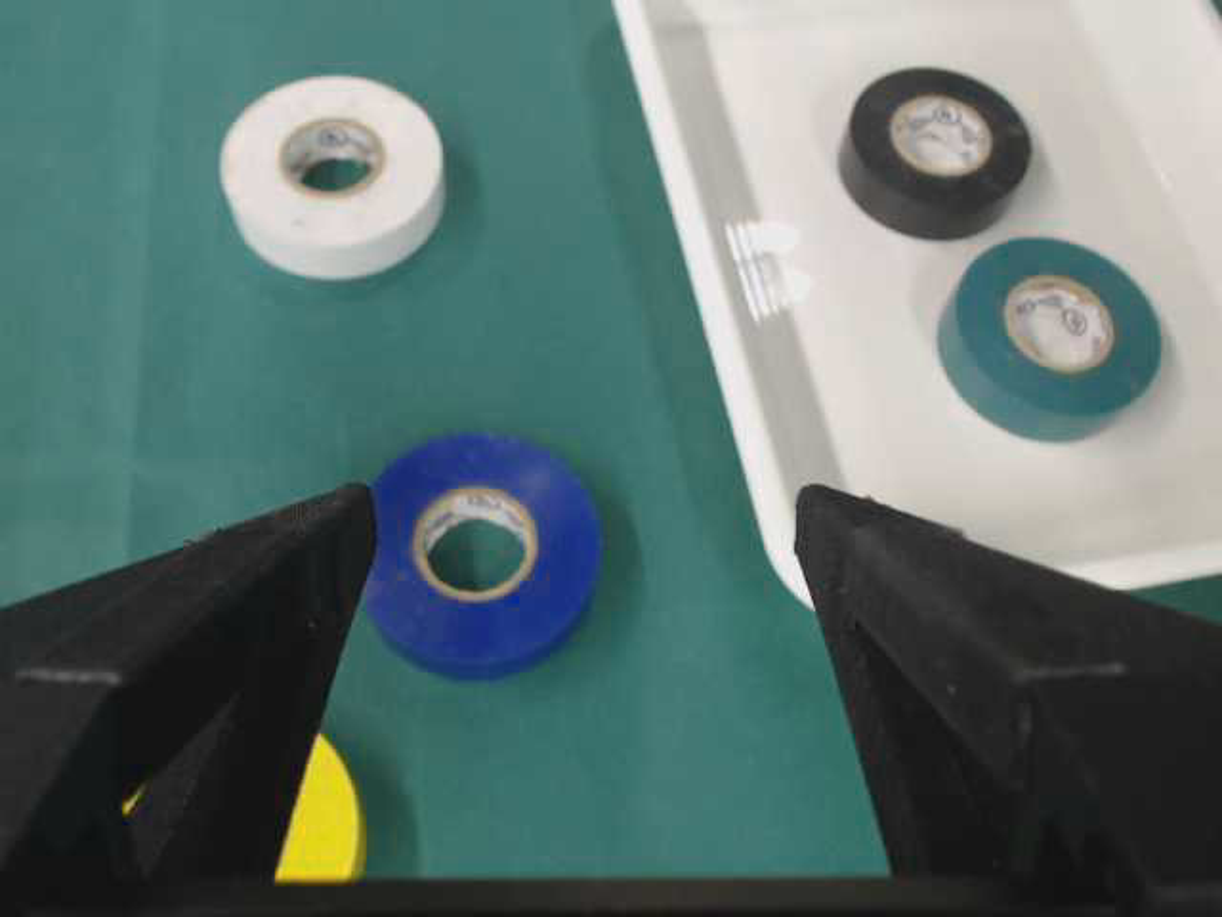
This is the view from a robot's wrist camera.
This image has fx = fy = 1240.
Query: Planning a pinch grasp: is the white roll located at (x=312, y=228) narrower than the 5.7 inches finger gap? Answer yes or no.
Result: Yes
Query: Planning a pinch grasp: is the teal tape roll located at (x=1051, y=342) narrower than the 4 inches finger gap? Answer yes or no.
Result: Yes
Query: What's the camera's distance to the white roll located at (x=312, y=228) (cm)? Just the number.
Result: 42
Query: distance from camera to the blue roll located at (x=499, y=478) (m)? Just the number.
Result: 0.38
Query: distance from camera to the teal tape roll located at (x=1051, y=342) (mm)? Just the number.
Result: 423
